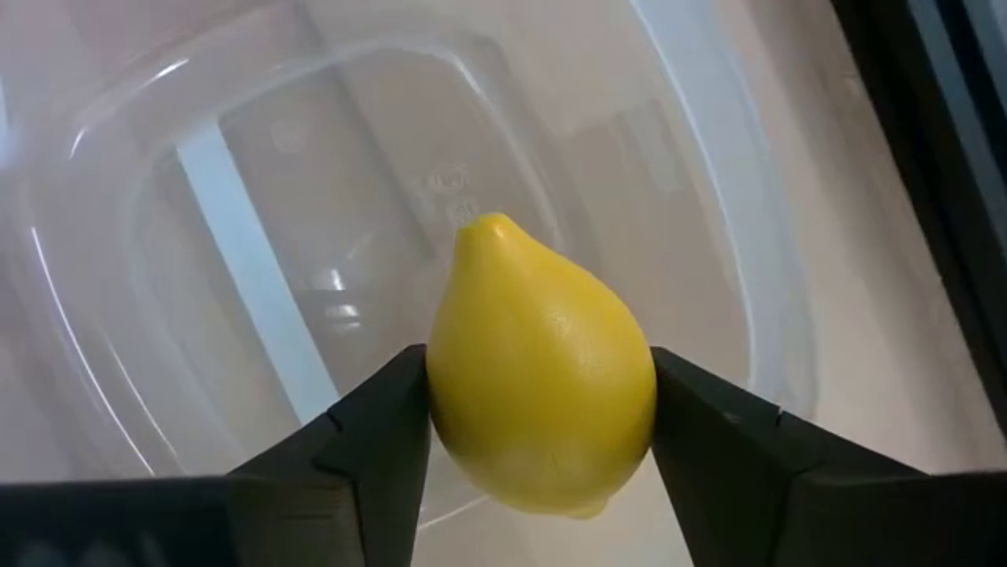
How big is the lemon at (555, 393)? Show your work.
True span ≈ 4.5 cm
Edges: (437, 314), (644, 454)
Apparent span = √((644 - 437)² + (454 - 314)²) = 250 px
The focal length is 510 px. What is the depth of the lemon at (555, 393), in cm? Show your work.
Depth = focal length · true span / apparent span = 510 · 4.5 / 250 = 9.2 cm
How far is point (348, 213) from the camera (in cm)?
13.4
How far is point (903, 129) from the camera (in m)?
0.136
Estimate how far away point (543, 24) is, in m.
0.135
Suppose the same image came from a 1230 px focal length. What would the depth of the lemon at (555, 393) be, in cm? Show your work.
Depth = focal length · true span / apparent span = 1230 · 4.5 / 250 = 22.1 cm
